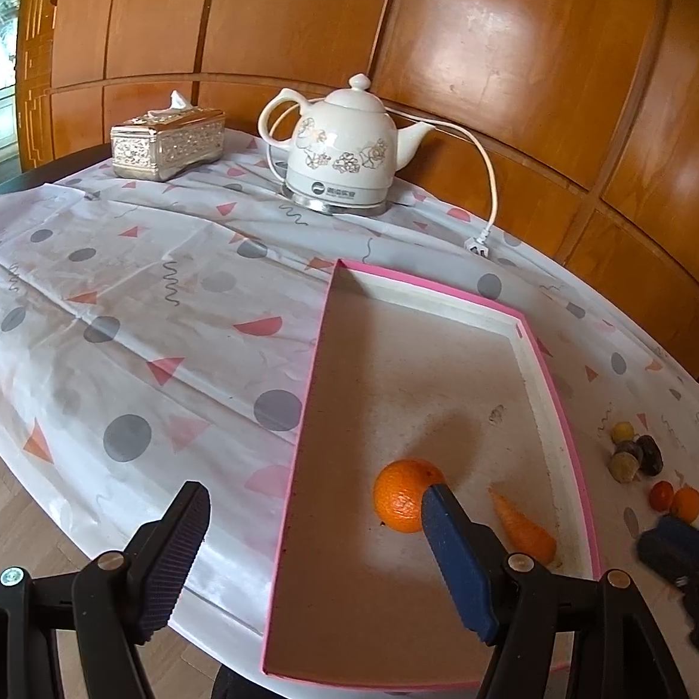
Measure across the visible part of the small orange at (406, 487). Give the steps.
Real size ≈ 3.6 cm
Endpoints: (387, 526), (421, 459)
Size in pixels = √((421 − 387)² + (526 − 459)²) = 75 px
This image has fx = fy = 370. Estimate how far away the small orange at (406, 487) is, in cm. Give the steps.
Depth = focal length × real size / size in pixels = 370 × 3.6 / 75 = 17.8 cm
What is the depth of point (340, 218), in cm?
42.7
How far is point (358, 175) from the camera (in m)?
0.398
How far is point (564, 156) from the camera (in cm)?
35.5
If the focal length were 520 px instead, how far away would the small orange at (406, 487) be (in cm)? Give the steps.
Depth = focal length × real size / size in pixels = 520 × 3.6 / 75 = 25.0 cm
